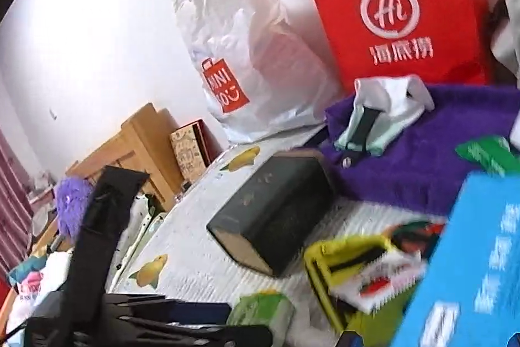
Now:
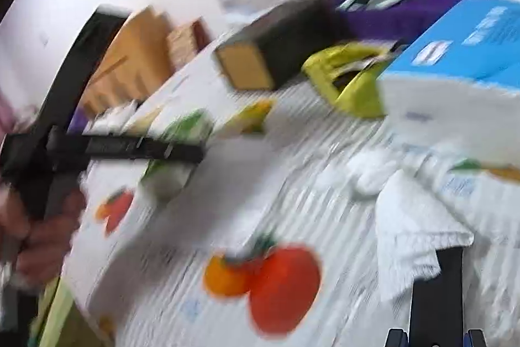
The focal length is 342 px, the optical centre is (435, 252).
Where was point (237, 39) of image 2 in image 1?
[227, 221]
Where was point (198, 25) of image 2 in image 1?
[199, 127]
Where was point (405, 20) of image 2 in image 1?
[406, 187]
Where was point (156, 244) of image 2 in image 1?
out of view
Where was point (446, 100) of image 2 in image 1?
out of view
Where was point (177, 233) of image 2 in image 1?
out of view
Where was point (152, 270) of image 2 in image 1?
out of view
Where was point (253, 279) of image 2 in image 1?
out of view
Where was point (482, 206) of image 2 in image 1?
out of view
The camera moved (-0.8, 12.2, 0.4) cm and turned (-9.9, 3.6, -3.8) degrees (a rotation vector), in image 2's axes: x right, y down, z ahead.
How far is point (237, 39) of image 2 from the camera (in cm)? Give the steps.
In image 1: (227, 221)
Lens distortion: too large to triangulate
Depth ≈ 24.5 cm
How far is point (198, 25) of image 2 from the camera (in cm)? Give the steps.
In image 1: (199, 127)
Lens distortion: too large to triangulate
Depth ≈ 61.9 cm
